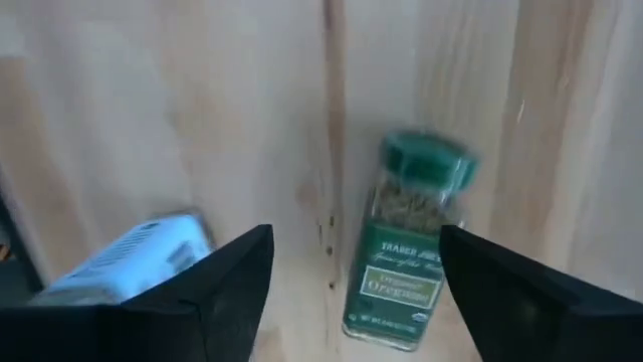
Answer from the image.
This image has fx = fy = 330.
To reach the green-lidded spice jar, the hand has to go right.
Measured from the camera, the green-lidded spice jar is 13.3 centimeters away.
